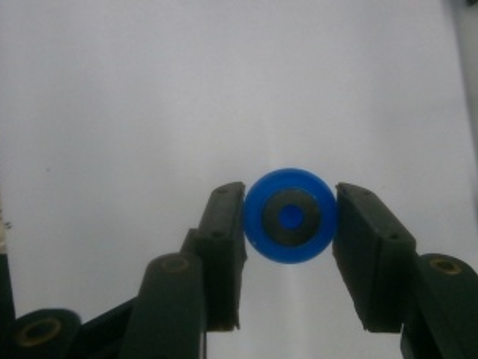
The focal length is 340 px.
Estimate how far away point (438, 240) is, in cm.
15.7
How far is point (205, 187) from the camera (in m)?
0.148
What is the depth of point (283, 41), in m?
0.153
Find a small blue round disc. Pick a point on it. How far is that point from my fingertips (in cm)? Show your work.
Where the fingertips would meet: at (284, 212), depth ≈ 11.2 cm
Small blue round disc: at (292, 181), depth ≈ 8.5 cm
Forward = object depth - fingertip depth = 8.5 - 11.2 = -2.7 cm
Right of the fingertips ≈ 0.0 cm
Down from the fingertips ≈ -1.0 cm
Total distance = sqrt(forward^2 + right^2 + down^2) = sqrt((-2.7)^2 + 0.0^2 + (-1.0)^2) = 2.9 cm
